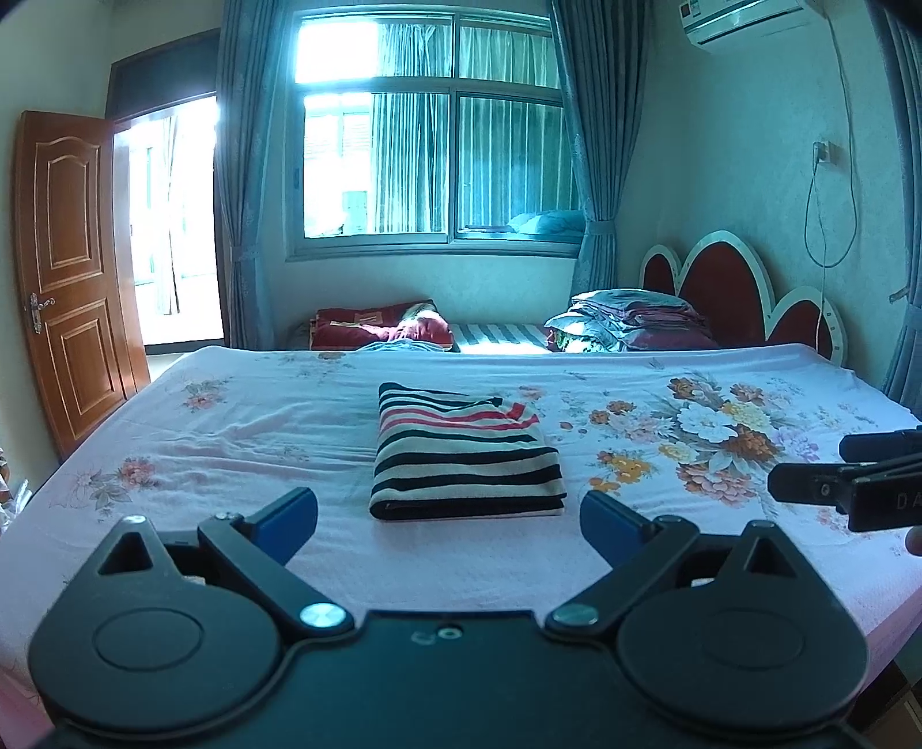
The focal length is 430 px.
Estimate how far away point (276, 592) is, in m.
0.06
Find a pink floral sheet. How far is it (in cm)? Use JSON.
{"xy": [231, 415], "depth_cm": 64.1}
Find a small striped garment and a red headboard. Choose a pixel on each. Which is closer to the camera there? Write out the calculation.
Small striped garment: at (464, 456), depth ~ 51.1 cm
Red headboard: at (721, 288), depth ~ 165.7 cm
Depths: 51.1 < 165.7
Closer to the camera: small striped garment
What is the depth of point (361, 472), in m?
0.54
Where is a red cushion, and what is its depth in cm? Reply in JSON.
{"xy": [381, 329], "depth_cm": 194.1}
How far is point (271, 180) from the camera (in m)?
1.92
